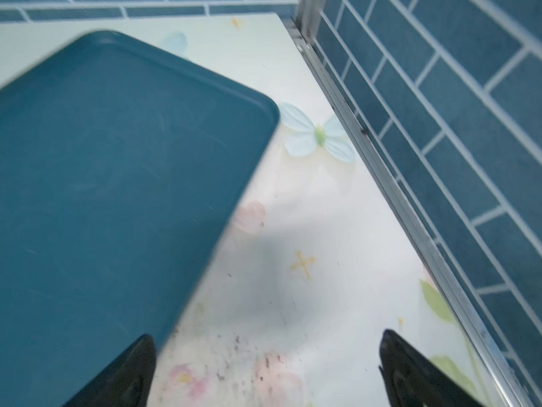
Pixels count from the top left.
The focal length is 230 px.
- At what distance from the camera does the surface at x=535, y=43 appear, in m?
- ~0.19 m
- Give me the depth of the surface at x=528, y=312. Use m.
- ~0.22 m
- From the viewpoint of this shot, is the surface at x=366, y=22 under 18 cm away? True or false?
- False
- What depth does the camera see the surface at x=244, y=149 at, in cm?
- ~25 cm
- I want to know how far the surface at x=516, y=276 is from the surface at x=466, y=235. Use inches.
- ~2 in
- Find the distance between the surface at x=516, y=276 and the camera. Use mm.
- ~224 mm
